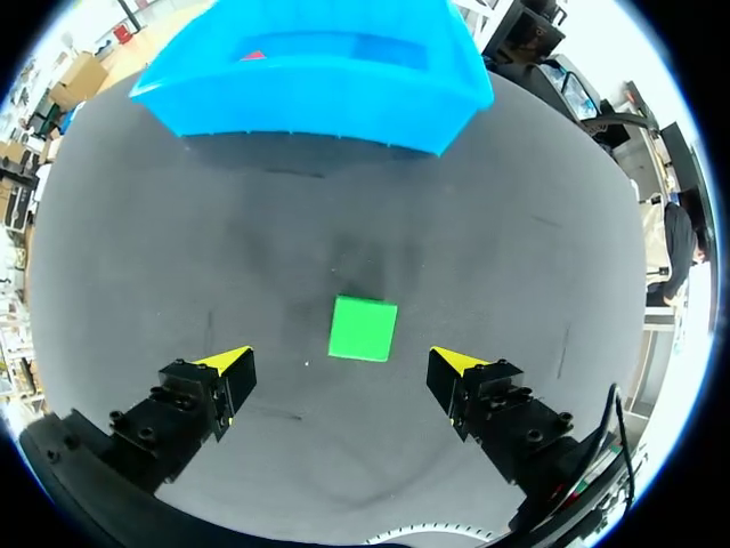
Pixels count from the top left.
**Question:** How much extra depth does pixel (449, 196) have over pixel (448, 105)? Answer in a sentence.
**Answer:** The range offset of pixel (449, 196) beyond pixel (448, 105) is 2 in.

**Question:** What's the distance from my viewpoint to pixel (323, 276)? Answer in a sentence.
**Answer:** The range from the camera to pixel (323, 276) is 5 in.

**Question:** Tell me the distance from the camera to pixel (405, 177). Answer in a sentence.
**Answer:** The scene depth at pixel (405, 177) is 6 in.

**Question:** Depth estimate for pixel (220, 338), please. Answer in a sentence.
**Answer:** In this image, the depth of pixel (220, 338) is roughly 5 in.

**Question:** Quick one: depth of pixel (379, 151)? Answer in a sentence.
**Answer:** From the lens, pixel (379, 151) is about 6 in away.

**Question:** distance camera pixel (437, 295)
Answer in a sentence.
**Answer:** In this image, the depth of pixel (437, 295) is roughly 6 in.

